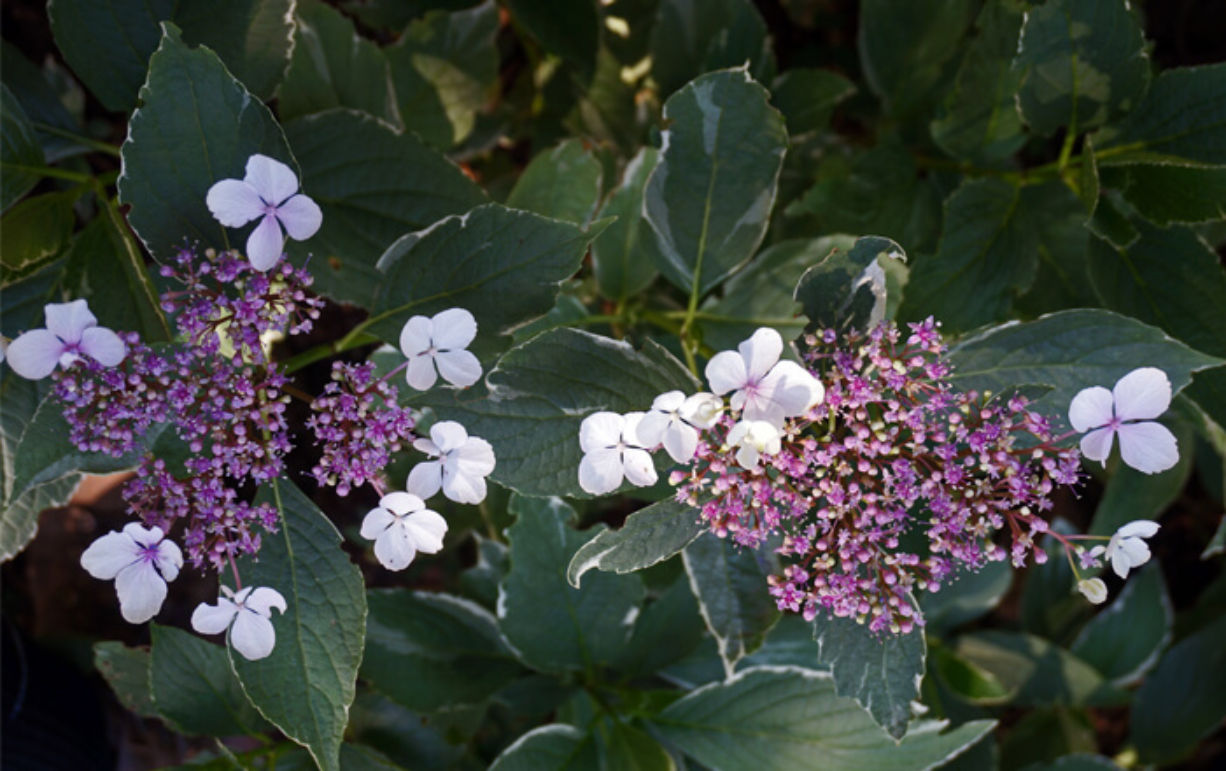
d(the white sterile floret near (764,381), the pale purple sterile floret near (265,207)): 13.2 centimetres.
d(the point at (18,170), the green leaf near (556,402)): 17.0 centimetres.
d(the point at (14,167), the point at (617,465)): 19.6 centimetres.
the white sterile floret near (764,381) distance to camera: 31.0 centimetres.
viewer distance to the green leaf near (556,402): 34.3 centimetres.
farther from viewpoint the point at (617,465) vs the point at (18,170): The point at (18,170).
